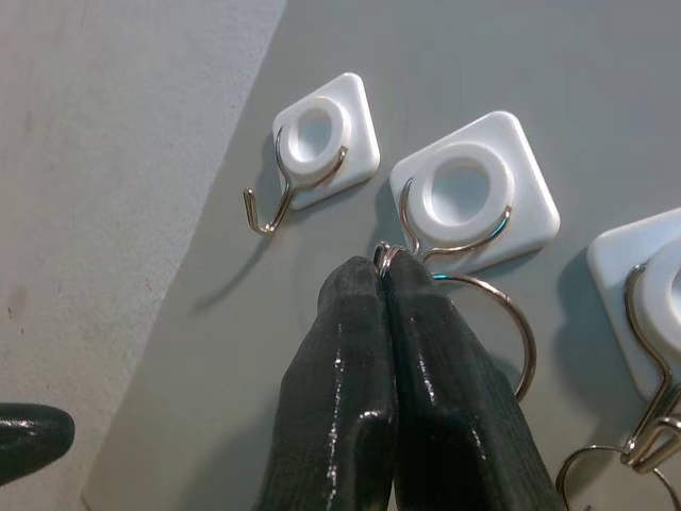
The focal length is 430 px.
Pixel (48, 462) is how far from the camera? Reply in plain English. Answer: Maybe 12.6 cm.
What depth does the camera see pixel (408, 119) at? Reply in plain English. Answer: It's 14.3 cm away.
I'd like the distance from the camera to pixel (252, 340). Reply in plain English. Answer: The camera is 17.1 cm from pixel (252, 340).
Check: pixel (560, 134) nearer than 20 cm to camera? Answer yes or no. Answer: Yes
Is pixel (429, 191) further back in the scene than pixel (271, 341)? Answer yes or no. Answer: No
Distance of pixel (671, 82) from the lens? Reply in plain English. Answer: 10.6 cm, roughly.
